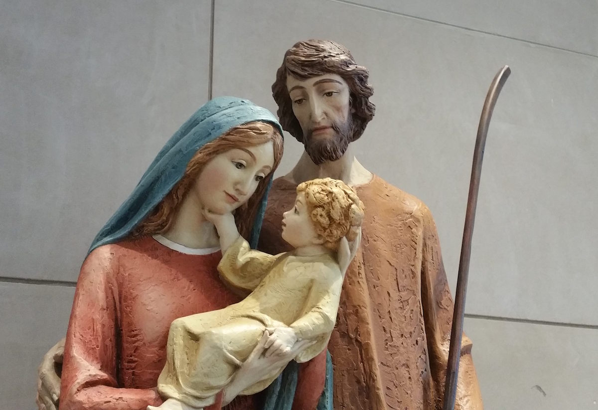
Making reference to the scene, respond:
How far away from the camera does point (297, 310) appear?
4.98ft

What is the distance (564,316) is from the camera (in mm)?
2812

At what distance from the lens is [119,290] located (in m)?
1.54

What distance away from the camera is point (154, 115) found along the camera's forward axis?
96.7 inches

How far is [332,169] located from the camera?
1.97 m

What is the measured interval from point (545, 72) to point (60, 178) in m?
1.80

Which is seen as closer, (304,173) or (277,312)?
(277,312)

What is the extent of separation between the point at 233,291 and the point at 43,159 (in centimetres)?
96

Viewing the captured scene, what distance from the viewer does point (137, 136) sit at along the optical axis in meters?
2.42

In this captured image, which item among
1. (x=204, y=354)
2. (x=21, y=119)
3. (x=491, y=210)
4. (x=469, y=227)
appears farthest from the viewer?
(x=491, y=210)

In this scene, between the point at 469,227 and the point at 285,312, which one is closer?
the point at 285,312

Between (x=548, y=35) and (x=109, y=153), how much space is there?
1.72 meters

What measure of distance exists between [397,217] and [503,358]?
39.0 inches

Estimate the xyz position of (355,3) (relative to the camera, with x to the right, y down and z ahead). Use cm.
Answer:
(19, -69, 281)

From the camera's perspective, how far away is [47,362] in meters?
1.64

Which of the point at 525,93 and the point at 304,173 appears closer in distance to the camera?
the point at 304,173

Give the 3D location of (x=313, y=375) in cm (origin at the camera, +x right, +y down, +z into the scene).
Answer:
(3, 33, 158)

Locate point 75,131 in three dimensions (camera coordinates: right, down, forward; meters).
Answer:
(-0.64, -0.21, 2.36)

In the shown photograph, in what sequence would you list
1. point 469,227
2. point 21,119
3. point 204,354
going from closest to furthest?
point 204,354, point 469,227, point 21,119

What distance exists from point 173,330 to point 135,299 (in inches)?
5.4

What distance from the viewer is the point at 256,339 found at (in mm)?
1428

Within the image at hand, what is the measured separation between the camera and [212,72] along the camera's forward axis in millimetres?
2541

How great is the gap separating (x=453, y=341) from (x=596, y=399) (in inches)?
47.5
